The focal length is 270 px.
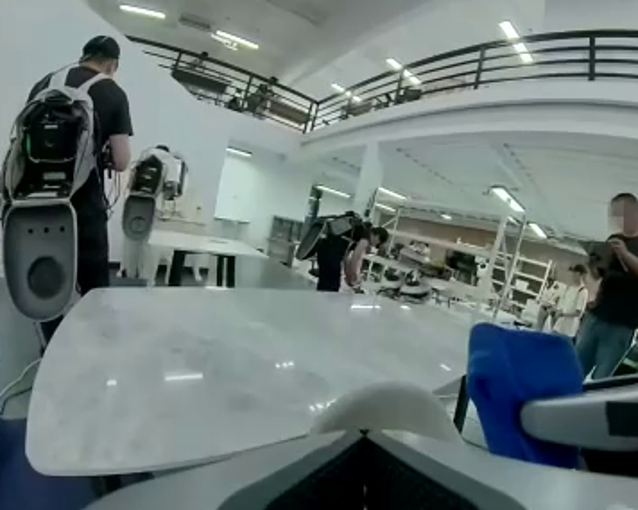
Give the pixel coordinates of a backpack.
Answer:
[70, 153]

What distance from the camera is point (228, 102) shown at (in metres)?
4.335

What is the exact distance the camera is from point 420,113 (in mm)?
2807

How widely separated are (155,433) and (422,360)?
543mm

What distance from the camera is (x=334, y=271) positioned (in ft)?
8.185

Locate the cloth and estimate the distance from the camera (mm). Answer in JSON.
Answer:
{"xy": [518, 385], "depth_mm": 121}

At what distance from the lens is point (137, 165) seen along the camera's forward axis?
2.247 meters

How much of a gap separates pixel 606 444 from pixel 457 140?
3.286 metres

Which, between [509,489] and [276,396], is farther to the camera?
[276,396]

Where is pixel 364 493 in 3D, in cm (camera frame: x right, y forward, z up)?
(1.5, 8.1, -9.4)

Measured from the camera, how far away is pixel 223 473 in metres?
0.065

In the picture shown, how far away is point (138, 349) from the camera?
40.8cm

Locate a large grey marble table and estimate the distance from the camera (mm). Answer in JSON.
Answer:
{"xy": [196, 371], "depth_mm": 385}

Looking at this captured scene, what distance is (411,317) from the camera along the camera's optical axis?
94.3 centimetres

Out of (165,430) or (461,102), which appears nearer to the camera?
(165,430)

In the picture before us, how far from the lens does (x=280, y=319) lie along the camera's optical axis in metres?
0.678

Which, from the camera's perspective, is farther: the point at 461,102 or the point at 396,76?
the point at 396,76

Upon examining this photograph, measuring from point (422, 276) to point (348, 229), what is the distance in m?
1.002

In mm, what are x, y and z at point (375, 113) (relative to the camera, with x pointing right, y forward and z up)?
(676, 3393, 1871)

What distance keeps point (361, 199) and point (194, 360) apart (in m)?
3.471
